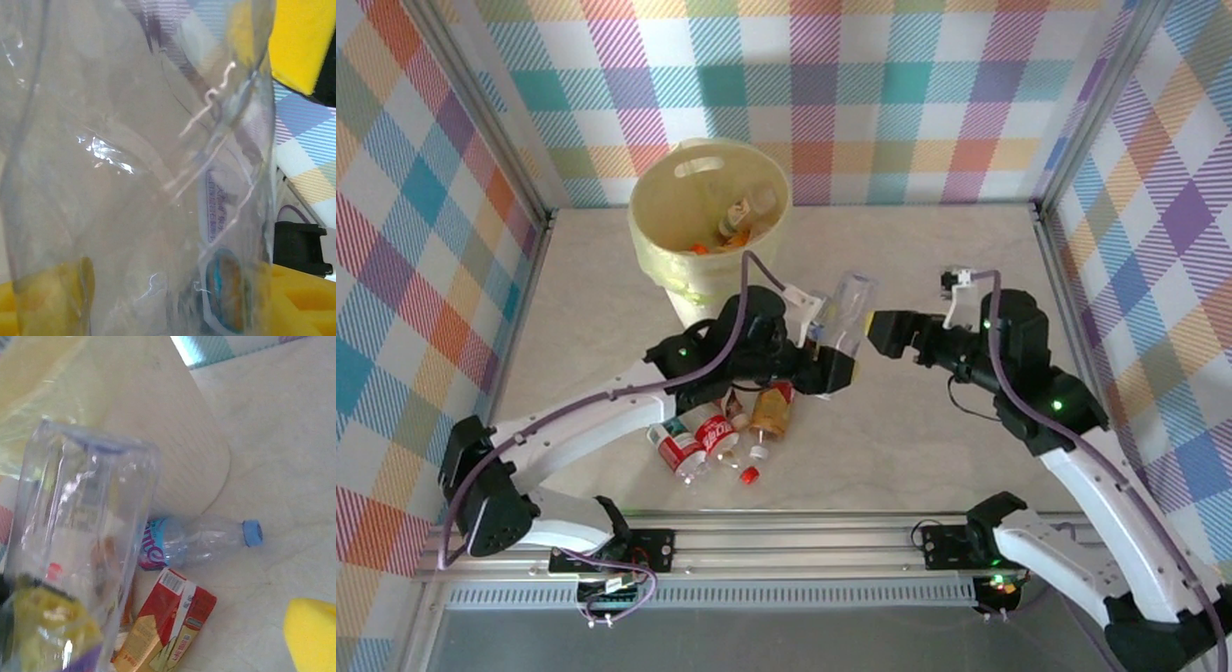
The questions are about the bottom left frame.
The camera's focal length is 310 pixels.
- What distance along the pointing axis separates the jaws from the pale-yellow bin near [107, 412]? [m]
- 0.241 m
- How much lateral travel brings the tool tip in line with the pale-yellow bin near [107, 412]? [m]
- Left: 0.022 m
